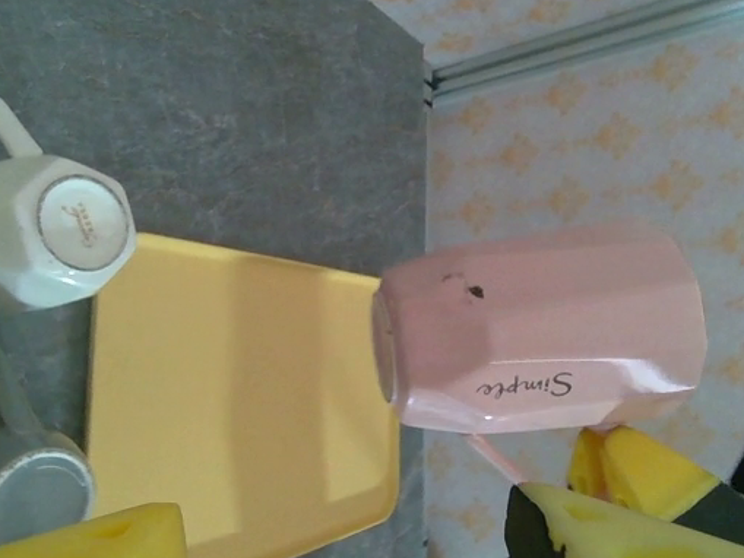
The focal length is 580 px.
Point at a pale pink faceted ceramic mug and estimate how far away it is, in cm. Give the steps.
Pixel: (572, 327)
Edges: (526, 237), (551, 427)
Apparent size = √((551 - 526)² + (427 - 237)²) = 192 px
Physical size ≈ 7.4 cm
Depth = focal length · physical size / apparent size = 580 · 7.4 / 192 = 22.4 cm
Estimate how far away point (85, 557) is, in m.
0.07
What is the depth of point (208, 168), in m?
0.47
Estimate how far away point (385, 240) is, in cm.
68.3
